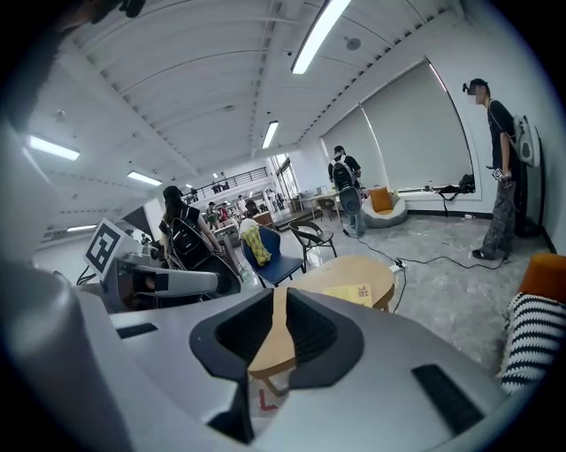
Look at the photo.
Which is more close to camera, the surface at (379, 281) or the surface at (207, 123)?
surface at (379, 281)
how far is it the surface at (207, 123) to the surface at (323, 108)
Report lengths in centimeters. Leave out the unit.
258
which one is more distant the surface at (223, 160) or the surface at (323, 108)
surface at (223, 160)
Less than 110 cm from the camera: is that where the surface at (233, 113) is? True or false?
false
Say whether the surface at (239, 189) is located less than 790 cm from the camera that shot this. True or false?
true
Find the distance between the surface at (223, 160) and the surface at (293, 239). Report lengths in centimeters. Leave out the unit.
315
